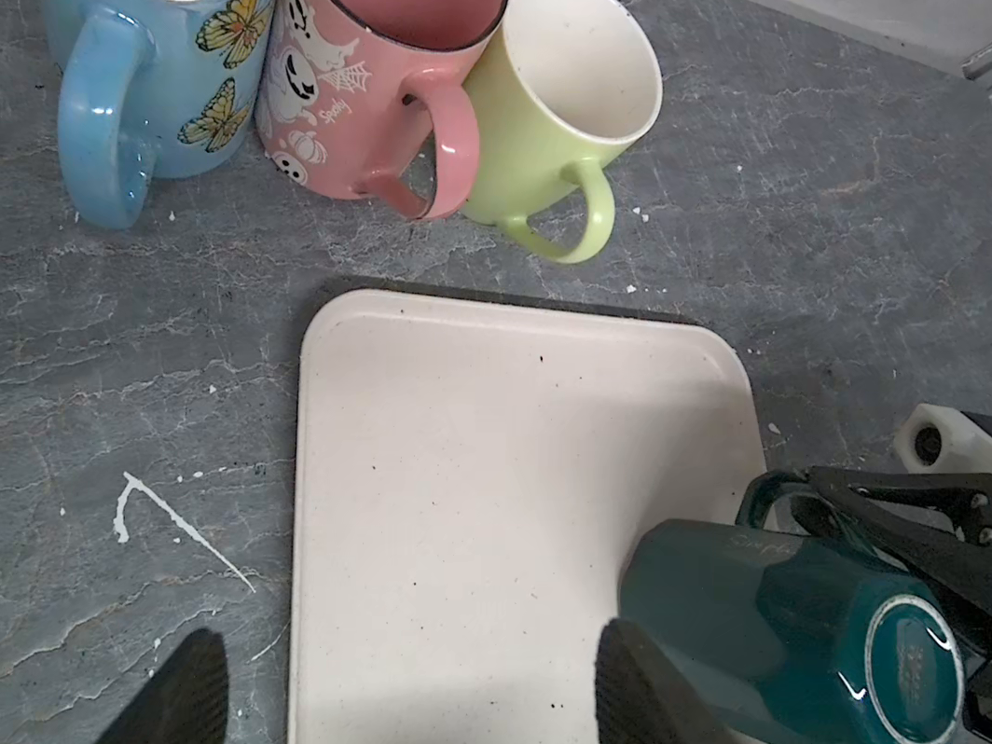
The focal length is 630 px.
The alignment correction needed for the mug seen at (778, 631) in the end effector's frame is 5.5 inches right and 4.8 inches down.
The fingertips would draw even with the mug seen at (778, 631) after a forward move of 4.0 inches.
